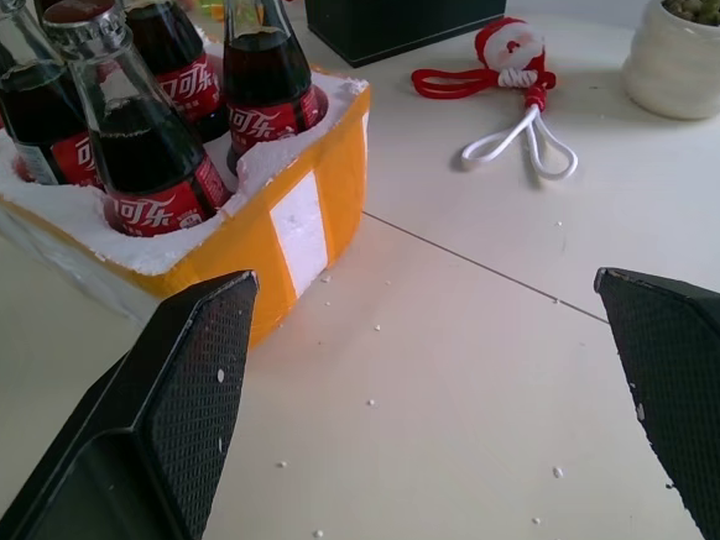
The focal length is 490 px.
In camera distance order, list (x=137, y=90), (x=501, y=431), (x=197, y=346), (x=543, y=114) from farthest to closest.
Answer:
(x=543, y=114) > (x=501, y=431) > (x=137, y=90) > (x=197, y=346)

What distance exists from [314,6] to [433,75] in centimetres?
17.6

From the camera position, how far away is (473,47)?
533mm

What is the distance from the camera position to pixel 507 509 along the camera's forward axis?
226mm

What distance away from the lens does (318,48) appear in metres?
0.554

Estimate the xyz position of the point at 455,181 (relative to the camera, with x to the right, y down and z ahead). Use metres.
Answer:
(0.075, -0.070, 0.381)

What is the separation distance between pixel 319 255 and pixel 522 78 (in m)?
0.284

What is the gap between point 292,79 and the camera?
253mm

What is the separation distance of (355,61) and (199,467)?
0.513 m

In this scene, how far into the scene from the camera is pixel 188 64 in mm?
284

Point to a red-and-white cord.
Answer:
(516, 78)

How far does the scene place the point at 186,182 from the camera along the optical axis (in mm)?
214

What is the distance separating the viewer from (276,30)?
24.0cm

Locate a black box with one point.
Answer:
[402,1]

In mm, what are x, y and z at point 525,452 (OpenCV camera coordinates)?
(82, 90, 242)

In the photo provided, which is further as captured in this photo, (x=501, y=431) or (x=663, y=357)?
(x=501, y=431)

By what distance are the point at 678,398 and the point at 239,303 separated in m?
0.075

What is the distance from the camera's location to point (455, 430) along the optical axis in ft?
0.823

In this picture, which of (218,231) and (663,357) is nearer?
(663,357)
